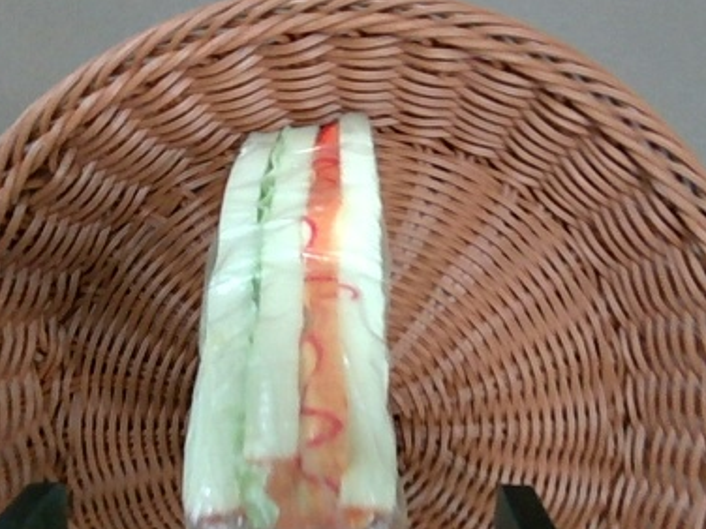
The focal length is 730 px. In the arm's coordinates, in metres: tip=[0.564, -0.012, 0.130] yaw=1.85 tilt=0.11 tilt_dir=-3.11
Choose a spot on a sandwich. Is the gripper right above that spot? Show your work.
Sandwich: at (297, 347)
Where the gripper would land: (287, 495)
Offset right in the image ≈ 0.003 m
Offset up in the image ≈ 0.028 m
Image right, in the arm's axes = (cos(yaw), sin(yaw)) = (cos(1.85), sin(1.85)) = (-0.276, 0.961)
Image up, in the arm's axes = (-sin(yaw), cos(yaw)) = (-0.961, -0.276)
Move = offset right · image right + offset up · image up = 0.003 · (-0.276, 0.961) + 0.028 · (-0.961, -0.276) = (-0.028, -0.005) m
Target = tip + move = (0.564, -0.012) + (-0.028, -0.005) = (0.536, -0.017) m
Length of the move = √((-0.028)² + (-0.005)²) = 0.028 m
Lined up (within 0.02 m)? 0.028 ≥ 0.02, so no
